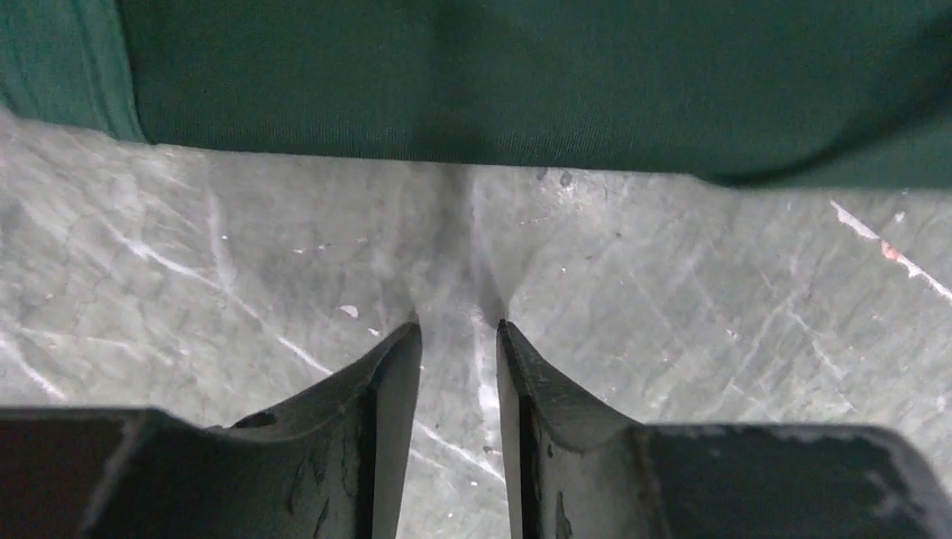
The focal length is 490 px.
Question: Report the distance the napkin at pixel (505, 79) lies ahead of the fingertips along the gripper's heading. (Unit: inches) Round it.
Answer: 1

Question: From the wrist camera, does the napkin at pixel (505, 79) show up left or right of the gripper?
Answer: right

